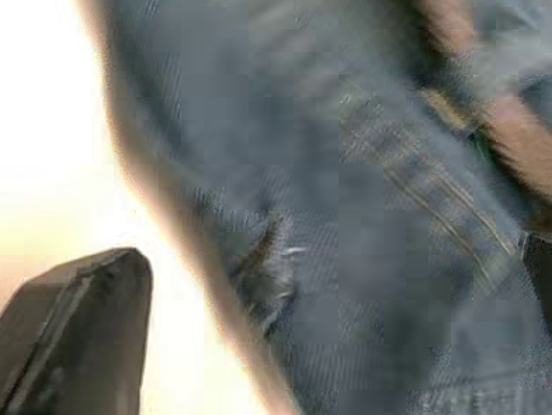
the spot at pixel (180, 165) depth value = 4.9 inches
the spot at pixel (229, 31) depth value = 5.6 inches
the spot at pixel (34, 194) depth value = 5.0 inches
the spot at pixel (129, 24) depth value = 5.3 inches
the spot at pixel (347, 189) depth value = 5.4 inches
